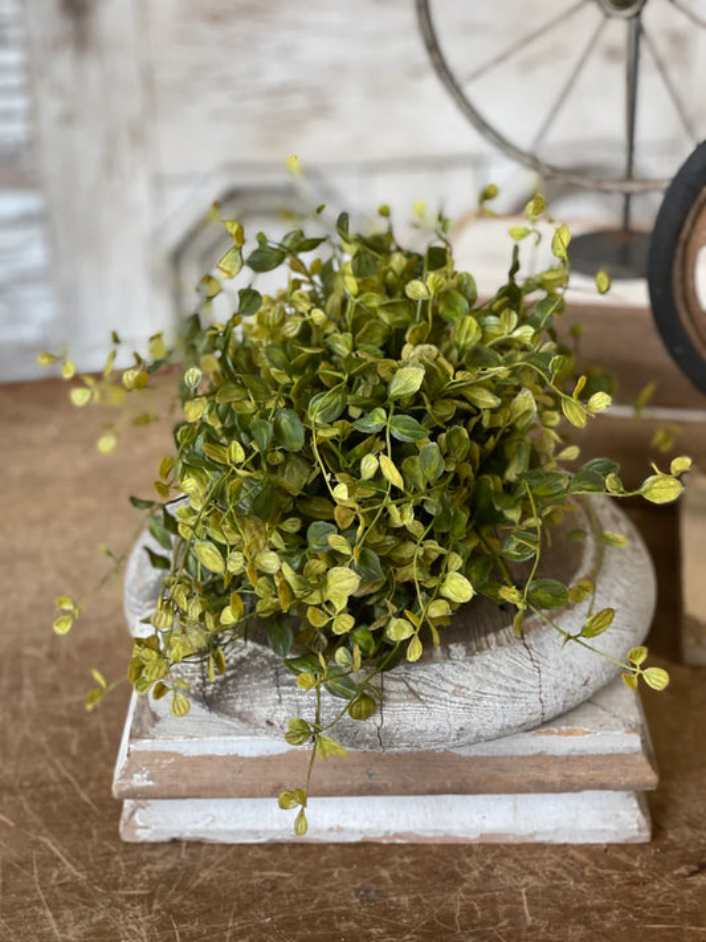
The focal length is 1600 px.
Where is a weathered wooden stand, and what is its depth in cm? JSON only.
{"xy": [420, 746], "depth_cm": 62.5}
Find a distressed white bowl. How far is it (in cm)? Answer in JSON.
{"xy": [462, 661], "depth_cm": 62.7}
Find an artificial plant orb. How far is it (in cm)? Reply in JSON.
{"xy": [363, 467], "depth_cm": 58.3}
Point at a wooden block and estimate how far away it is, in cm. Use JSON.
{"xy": [388, 787], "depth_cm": 64.7}
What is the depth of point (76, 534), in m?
0.87
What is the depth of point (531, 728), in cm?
63.7
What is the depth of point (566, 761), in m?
0.65
